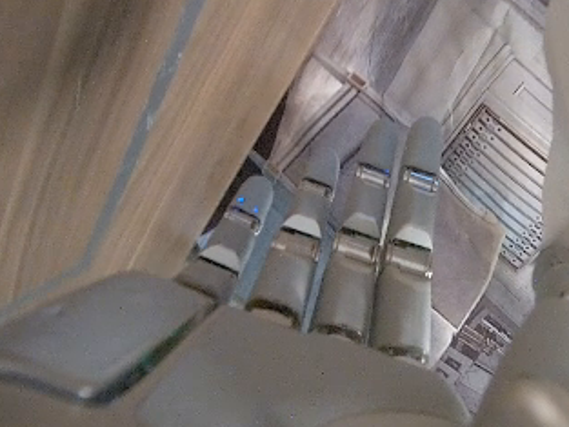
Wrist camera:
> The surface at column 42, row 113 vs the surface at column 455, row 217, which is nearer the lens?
The surface at column 42, row 113
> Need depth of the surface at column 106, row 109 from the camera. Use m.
~0.289 m
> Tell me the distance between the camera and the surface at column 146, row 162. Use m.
~0.377 m
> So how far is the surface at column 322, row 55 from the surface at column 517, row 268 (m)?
~0.374 m
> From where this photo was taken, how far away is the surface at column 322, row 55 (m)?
~0.519 m
